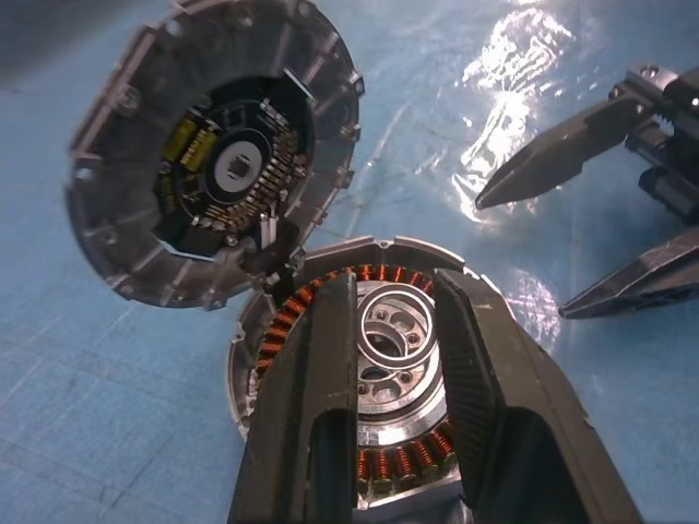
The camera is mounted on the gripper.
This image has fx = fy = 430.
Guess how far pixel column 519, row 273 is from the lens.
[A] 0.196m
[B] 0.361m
[A]
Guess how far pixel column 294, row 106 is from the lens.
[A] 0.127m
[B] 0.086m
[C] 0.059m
[A]
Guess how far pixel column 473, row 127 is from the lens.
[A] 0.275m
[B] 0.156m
[A]
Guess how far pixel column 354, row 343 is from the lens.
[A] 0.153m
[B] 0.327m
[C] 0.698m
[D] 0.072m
[D]
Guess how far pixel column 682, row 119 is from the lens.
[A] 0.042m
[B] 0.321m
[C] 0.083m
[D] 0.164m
[D]
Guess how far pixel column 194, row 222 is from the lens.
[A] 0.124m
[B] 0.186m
[A]
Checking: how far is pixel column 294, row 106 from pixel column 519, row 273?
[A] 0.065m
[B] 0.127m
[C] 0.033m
[B]
